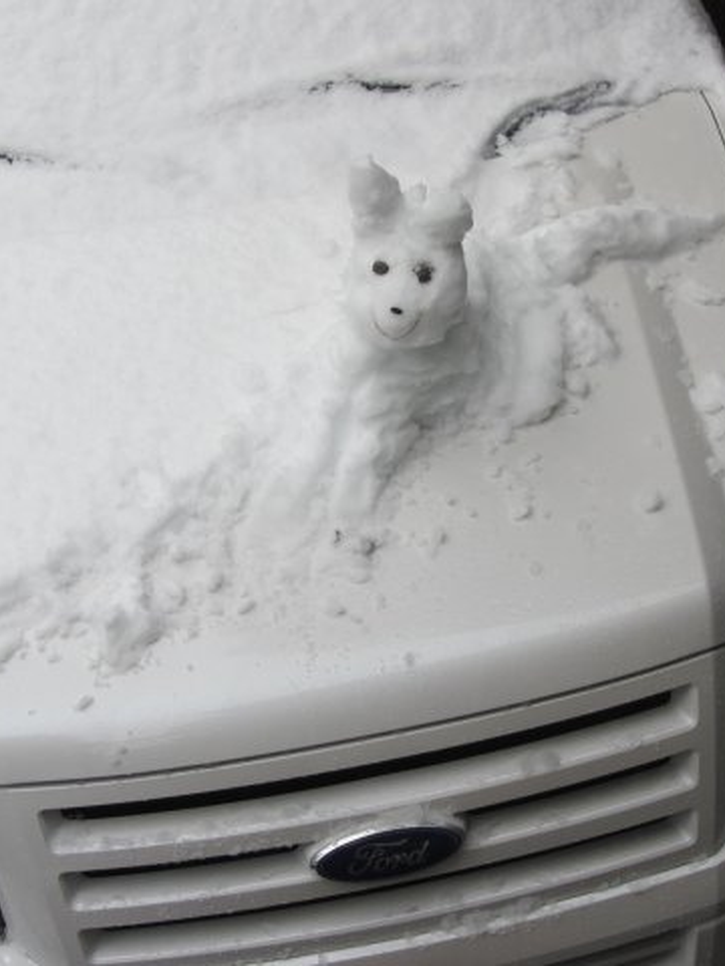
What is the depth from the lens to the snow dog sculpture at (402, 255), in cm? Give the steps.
Edges: (384, 168), (379, 345)
Real size parallel to the image plane ~ 23.2 cm
Apparent size = sqrt((384 - 379)**2 + (345 - 168)**2) = 177 px
Focal length ~ 1580 px
Distance from the camera = focal length * real size / apparent size = 1580 * 23.2 / 177 = 207.1 cm
